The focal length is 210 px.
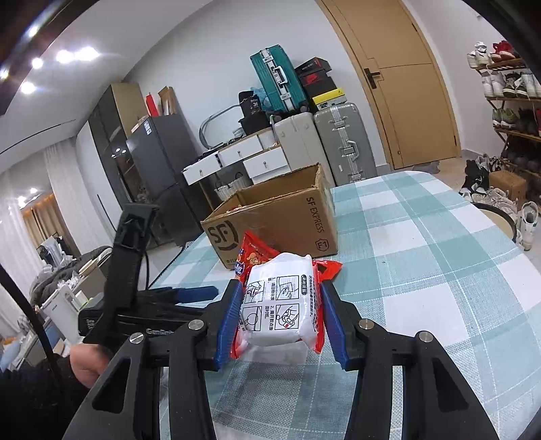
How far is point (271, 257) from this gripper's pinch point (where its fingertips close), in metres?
0.198

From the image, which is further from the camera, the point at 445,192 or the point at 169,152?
the point at 169,152

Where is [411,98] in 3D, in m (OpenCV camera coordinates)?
(1.503, -1.543, 1.615)

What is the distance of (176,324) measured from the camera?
133 mm

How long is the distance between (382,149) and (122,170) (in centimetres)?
353.4

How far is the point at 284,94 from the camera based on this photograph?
1.589 meters

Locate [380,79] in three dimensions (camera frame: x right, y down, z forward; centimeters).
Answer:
(112.9, -173.6, 162.2)

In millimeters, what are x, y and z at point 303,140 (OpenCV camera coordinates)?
(212, -847, 1726)

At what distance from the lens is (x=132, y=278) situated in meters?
0.149

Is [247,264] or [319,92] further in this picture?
[319,92]

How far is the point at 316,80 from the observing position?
5.075 feet

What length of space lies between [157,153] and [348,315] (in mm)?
2623

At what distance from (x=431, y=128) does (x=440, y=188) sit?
224.5 centimetres

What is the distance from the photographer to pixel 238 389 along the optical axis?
17.1 cm

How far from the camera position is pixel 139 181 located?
236.9cm

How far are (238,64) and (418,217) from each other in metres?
2.616

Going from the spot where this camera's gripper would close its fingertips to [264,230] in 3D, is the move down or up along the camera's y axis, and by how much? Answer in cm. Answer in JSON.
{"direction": "up", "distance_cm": 4.3}

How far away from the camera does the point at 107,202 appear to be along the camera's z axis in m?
2.640

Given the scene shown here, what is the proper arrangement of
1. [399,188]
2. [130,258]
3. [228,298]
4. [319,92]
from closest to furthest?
[228,298]
[130,258]
[399,188]
[319,92]

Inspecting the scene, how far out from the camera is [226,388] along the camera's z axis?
174 mm

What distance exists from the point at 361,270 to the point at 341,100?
189.7 cm

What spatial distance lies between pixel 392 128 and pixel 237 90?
185.1cm

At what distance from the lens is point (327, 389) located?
14.5 centimetres

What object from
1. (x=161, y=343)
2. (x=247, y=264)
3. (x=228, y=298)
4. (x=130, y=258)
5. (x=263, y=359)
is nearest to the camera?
(x=161, y=343)

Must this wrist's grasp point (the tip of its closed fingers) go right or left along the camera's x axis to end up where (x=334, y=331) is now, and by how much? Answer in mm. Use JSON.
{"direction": "right", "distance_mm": 23}

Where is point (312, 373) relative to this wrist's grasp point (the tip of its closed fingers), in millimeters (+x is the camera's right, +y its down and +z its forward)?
(31, 98, 37)

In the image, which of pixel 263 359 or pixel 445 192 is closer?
pixel 263 359
